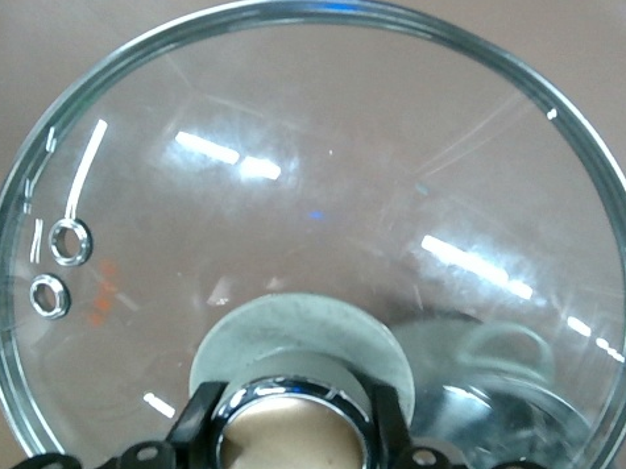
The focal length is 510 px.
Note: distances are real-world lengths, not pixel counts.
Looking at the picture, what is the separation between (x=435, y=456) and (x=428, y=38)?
0.422 feet

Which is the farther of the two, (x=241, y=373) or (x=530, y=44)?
(x=530, y=44)

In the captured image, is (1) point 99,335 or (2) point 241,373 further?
(1) point 99,335

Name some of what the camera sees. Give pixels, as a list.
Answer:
- lid (326, 177)

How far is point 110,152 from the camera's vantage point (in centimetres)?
19.4

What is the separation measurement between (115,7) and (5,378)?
0.371 metres

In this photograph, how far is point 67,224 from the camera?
19.5 cm

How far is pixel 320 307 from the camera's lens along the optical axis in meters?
0.159

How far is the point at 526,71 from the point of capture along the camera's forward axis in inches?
6.65

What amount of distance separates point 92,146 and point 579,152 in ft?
0.576

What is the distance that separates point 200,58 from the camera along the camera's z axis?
0.223 meters

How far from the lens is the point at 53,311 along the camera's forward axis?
200 mm

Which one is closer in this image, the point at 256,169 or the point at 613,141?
the point at 256,169

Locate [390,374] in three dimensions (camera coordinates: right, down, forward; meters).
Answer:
(0.025, 0.045, 0.161)

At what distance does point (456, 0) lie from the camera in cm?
44.7

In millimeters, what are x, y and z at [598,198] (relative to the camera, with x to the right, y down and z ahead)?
(101, -13, 176)

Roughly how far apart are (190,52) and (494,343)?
0.576 feet

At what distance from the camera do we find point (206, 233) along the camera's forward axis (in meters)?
0.213
